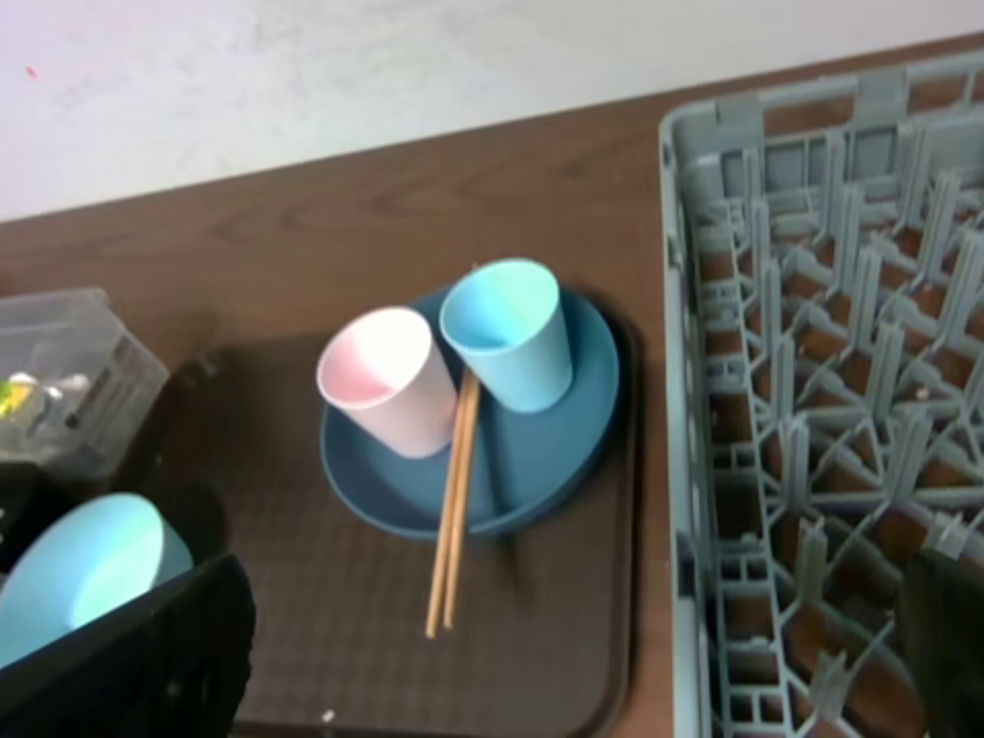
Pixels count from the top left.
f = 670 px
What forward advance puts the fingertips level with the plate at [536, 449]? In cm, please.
Roughly 30.6 cm.
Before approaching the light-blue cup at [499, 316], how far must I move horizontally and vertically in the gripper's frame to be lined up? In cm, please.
Left by 4.3 cm and down by 8.5 cm.
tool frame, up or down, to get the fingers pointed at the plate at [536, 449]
Down.
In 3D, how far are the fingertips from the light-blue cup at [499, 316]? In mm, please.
Roughly 365 mm.
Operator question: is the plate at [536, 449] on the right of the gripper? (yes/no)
No.
